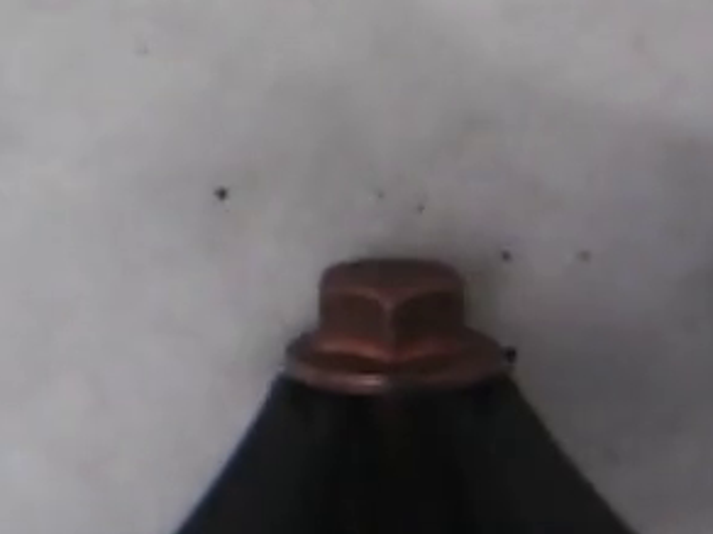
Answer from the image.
Query: Please report the distance between the lens and point column 96, row 284.
Result: 12.3 centimetres
Query: Distance of the held bolt at column 391, row 325 from the lens?
Result: 11.3 centimetres
Query: Depth estimate for point column 650, row 125, please.
Result: 12.6 centimetres
Query: Estimate depth: point column 535, row 128.
Result: 12.5 centimetres
Query: What's the distance to point column 526, row 474 from the camera position?
Result: 9.5 centimetres
Query: What's the camera depth reading for point column 711, row 449?
Result: 13.1 centimetres
Query: Estimate how far point column 96, row 284 lies from point column 535, row 128 in the physical scene.
Result: 4.8 centimetres
